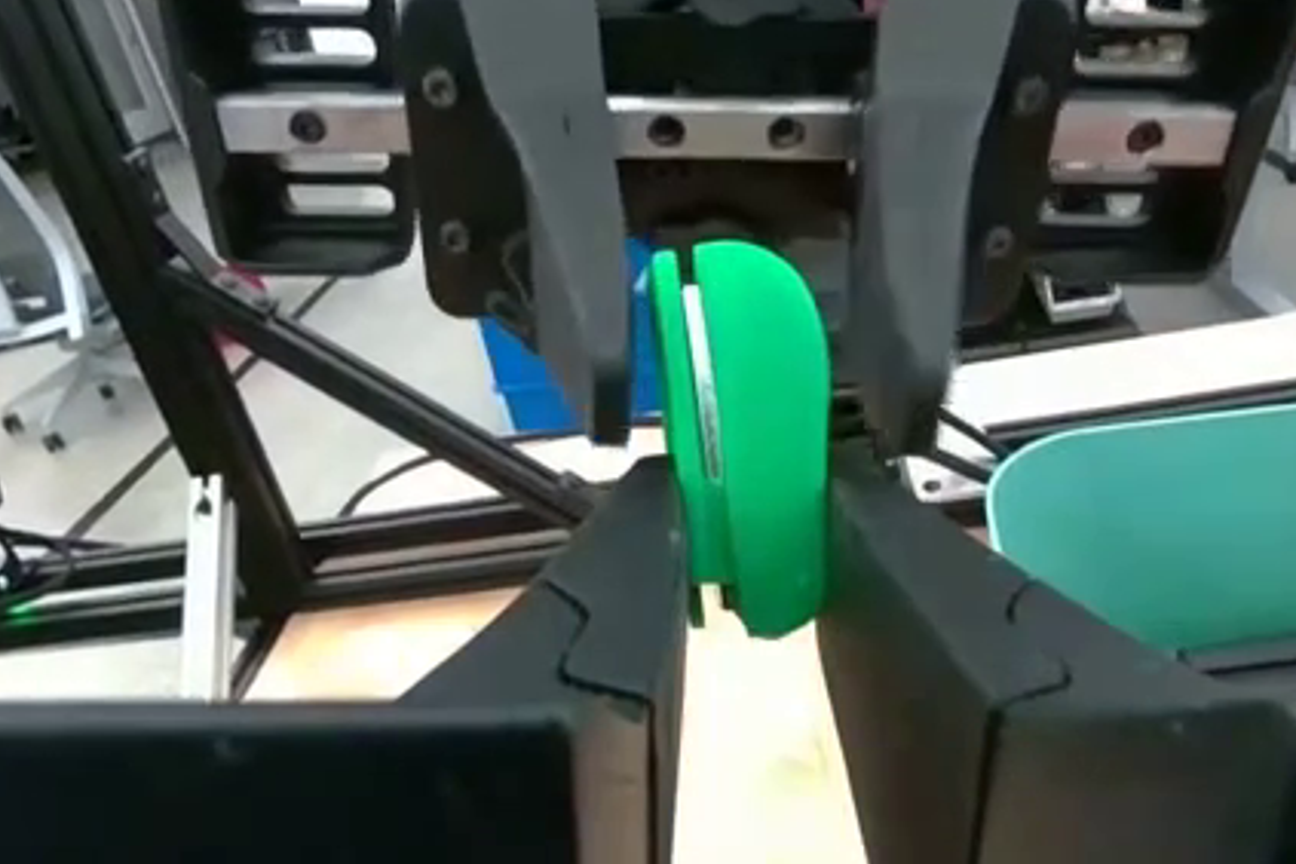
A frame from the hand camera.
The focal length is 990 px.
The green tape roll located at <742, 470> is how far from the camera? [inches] I'd estimate 3.6in.
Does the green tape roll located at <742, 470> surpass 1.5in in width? Nope.
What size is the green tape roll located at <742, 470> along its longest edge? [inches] About 1.5in, I think.
